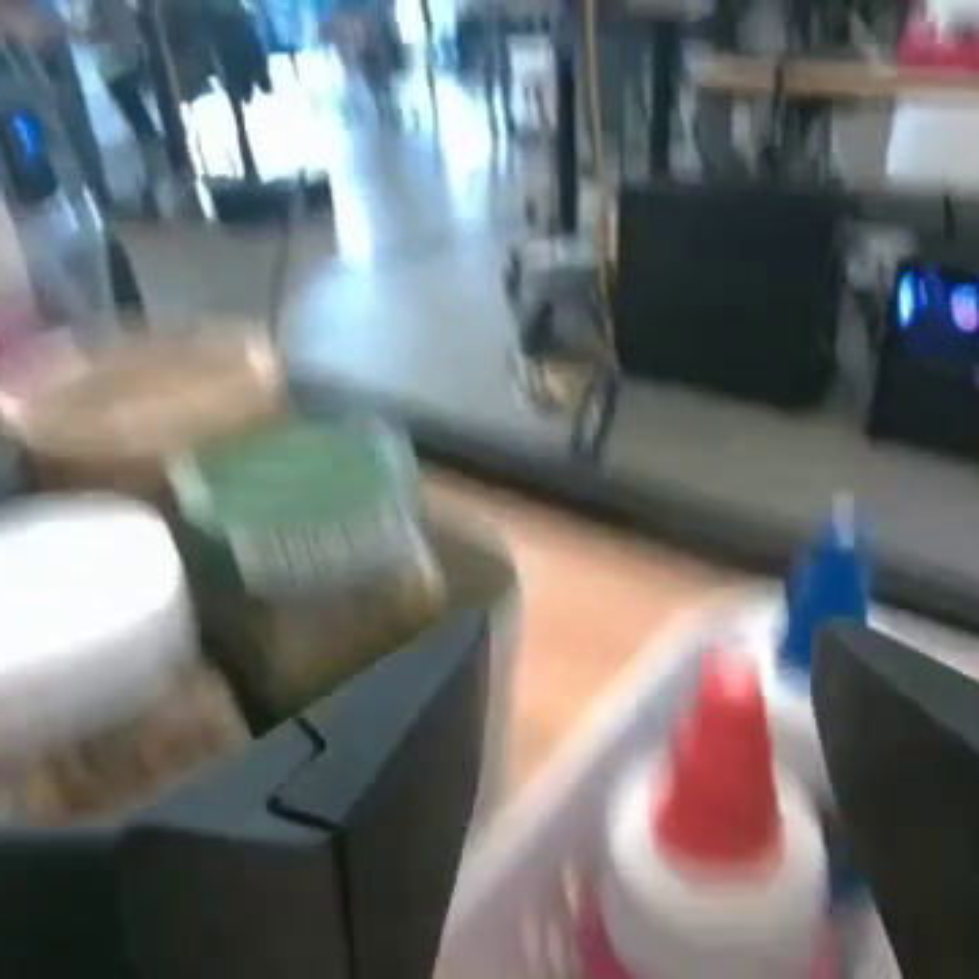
> Viewing this image upside down (turned, not mirrored), which side of the green-lidded jar near <295, 531> is the red-tipped bottle near <713, 789> on, left or right?
Left
> If the white-lidded jar near <23, 654> swapped spots with whatever lies at the centre of the frame, would the white-lidded jar near <23, 654> head right or left?
Right
> Suppose a robot must pull the blue-capped bottle near <828, 577>, not push it, so it lines up with the image centre. Which side of the blue-capped bottle near <828, 577> should the gripper hold, right or left?
Left
> Which way would a fan aimed from the white-lidded jar near <23, 654> at the blue-capped bottle near <828, 577> push the air, left or right as seen by the camera?
Right
> If the image is read out row by row starting from the top, is the red-tipped bottle near <713, 789> reached after the green-lidded jar near <295, 531>?
Yes
